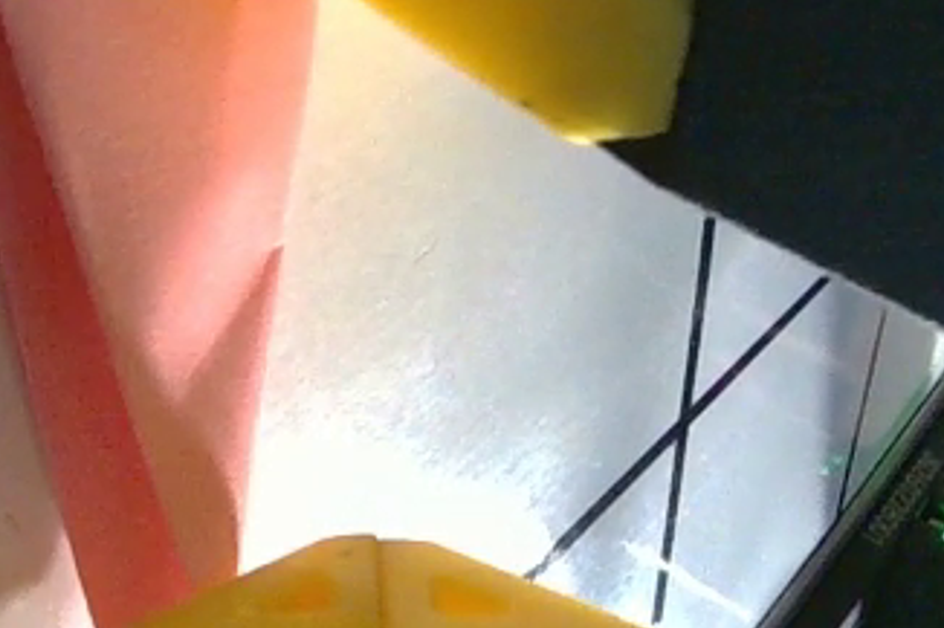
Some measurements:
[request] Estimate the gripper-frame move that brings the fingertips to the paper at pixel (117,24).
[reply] Go 1.7 centimeters to the left, 4.7 centimeters up and 0.6 centimeters forward.
